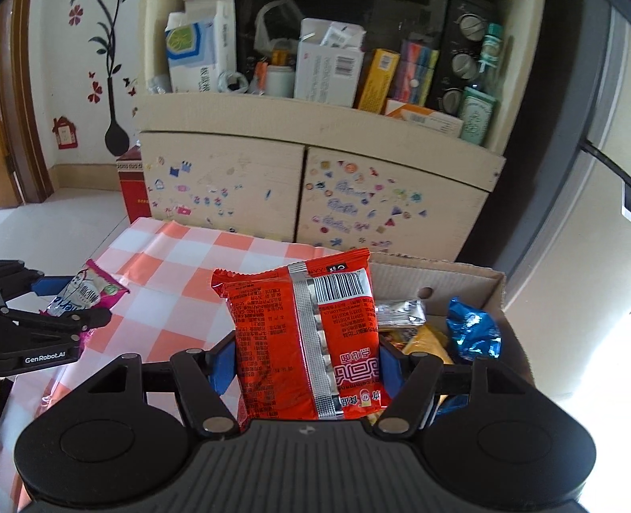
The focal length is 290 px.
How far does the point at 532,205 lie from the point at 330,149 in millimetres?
314

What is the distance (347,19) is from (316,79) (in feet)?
0.422

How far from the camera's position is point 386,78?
0.322m

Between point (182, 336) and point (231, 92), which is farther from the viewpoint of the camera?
point (231, 92)

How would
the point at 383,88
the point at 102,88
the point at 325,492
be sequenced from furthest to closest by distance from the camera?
the point at 102,88
the point at 383,88
the point at 325,492

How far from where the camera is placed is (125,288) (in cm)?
21.7

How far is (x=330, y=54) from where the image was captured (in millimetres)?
284

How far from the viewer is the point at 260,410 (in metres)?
0.106

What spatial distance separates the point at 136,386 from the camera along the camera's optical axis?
2.47 inches

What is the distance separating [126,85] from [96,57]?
0.663ft

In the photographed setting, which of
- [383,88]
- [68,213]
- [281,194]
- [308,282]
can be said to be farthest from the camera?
[68,213]

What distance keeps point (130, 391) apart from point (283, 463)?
4.5 cm

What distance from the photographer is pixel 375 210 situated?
16.24 inches

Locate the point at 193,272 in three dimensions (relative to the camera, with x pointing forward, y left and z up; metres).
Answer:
(0.369, 0.161, -0.021)

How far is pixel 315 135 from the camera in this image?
0.355 m

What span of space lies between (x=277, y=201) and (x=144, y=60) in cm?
30.3

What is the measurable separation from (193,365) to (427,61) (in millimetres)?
443

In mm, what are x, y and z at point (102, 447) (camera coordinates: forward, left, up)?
(38, 42, -37)

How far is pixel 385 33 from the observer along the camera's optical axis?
1.058ft

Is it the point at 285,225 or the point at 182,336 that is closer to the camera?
the point at 182,336

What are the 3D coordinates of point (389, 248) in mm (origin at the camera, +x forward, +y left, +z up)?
(451, -115, 13)

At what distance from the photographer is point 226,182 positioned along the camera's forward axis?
16.18 inches

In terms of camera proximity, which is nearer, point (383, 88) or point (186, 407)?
point (186, 407)
